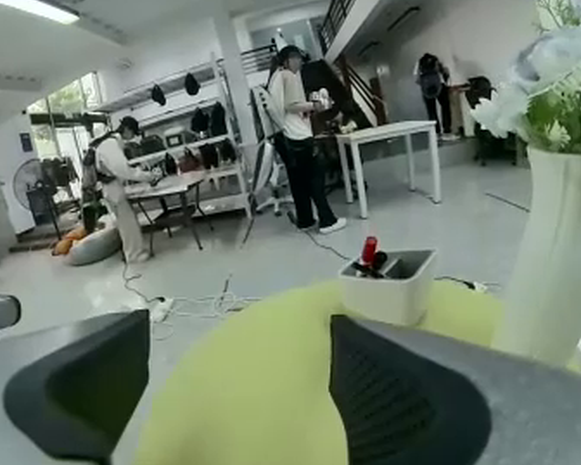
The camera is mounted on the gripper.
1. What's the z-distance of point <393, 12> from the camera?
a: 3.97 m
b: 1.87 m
a
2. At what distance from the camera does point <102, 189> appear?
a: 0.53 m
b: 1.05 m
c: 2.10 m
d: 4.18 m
c
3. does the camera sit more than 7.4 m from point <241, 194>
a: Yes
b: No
b
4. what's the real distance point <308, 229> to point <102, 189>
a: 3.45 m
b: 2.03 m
b
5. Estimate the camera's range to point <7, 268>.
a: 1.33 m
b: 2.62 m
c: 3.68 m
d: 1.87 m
b
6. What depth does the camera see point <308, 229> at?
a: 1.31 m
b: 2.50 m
b
